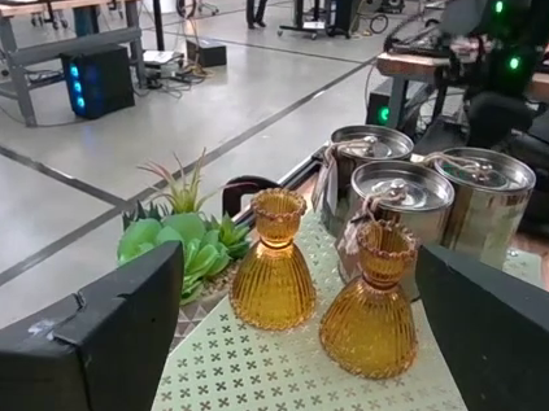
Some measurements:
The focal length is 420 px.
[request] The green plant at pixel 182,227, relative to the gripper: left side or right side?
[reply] Left, no doubt.
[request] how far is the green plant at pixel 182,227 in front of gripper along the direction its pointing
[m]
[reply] Around 0.249 metres forward.
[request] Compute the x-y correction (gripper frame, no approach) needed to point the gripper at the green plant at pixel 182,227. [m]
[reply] The gripper should go 0.085 metres left and 0.099 metres down.
